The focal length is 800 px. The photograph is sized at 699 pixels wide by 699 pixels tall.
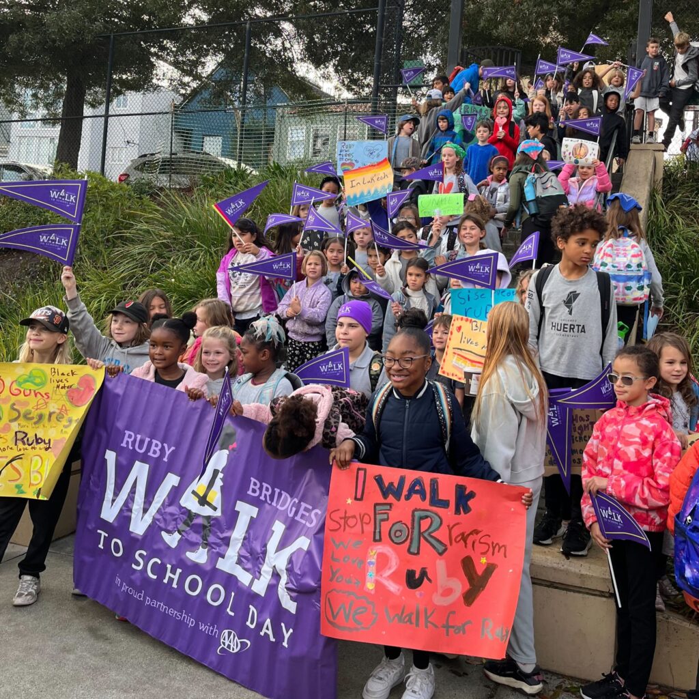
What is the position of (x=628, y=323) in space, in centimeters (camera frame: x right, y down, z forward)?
(215, -20, 612)

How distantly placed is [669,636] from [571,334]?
69.1 inches

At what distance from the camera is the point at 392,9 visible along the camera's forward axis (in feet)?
48.8

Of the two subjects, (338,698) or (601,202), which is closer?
(338,698)

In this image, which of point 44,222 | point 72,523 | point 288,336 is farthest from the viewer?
point 44,222

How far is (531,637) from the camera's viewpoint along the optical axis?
389cm

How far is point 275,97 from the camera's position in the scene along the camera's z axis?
648 inches

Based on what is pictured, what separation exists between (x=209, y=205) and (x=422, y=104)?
3.59 meters

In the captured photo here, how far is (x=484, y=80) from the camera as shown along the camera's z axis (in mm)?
12719

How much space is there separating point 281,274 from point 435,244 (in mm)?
1730

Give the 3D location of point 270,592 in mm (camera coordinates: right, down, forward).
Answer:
(-374, 1156, 3777)

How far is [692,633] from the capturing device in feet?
12.8

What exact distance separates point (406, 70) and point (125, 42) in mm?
7300

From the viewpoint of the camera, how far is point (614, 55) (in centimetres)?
2053

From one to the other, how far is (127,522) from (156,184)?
33.9 feet

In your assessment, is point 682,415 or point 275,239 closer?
point 682,415

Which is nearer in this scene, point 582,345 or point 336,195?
point 582,345

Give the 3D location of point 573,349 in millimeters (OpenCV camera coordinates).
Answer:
(1347, 2, 4793)

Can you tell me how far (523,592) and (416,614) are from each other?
24.1 inches

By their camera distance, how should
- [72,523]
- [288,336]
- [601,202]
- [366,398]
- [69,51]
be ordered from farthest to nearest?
[69,51], [601,202], [288,336], [72,523], [366,398]

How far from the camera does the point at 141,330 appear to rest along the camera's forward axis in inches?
213

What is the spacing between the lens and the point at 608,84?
12.0 meters

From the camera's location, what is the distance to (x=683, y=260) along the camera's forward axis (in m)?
8.45
